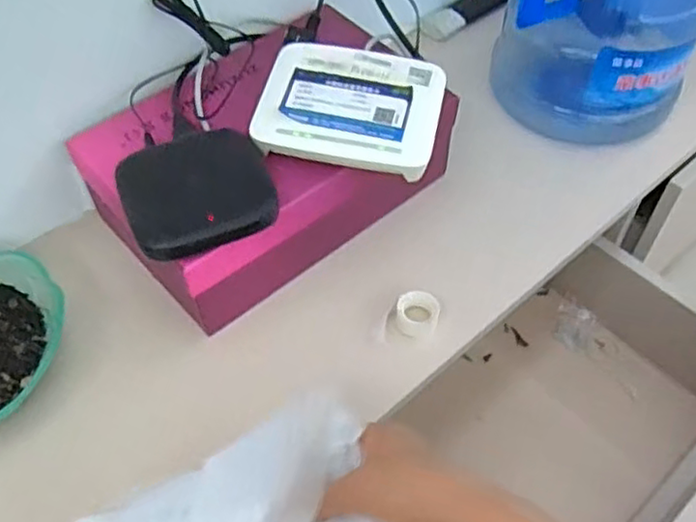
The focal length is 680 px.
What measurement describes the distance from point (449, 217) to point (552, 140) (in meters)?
0.178

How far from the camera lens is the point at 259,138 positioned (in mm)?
550

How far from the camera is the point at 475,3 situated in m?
0.861

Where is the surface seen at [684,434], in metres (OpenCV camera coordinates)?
(0.387, 0.199, 0.780)

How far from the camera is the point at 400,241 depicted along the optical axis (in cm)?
64.5

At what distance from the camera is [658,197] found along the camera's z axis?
2.606ft

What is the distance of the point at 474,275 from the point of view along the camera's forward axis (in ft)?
2.065

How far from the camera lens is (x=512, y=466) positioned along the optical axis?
74.6 centimetres

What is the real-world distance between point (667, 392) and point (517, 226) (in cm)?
33.9

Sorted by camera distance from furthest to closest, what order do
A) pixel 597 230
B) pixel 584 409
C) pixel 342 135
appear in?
pixel 584 409
pixel 597 230
pixel 342 135

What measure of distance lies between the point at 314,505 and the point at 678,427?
0.549 meters

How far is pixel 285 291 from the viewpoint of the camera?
2.004 ft

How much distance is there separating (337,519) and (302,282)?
0.247 metres

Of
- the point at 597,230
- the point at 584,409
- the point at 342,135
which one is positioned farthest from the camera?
the point at 584,409

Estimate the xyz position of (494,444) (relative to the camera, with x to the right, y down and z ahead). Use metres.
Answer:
(0.166, 0.207, 0.768)

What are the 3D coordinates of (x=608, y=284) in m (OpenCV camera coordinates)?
(0.340, 0.031, 0.885)

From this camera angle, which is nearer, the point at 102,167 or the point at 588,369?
the point at 102,167

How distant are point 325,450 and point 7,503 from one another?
24.0cm

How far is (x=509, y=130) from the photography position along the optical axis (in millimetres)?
753

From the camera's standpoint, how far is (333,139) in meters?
0.546

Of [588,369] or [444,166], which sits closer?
[444,166]

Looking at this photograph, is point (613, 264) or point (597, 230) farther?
point (613, 264)

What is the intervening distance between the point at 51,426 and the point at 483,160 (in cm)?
47.8
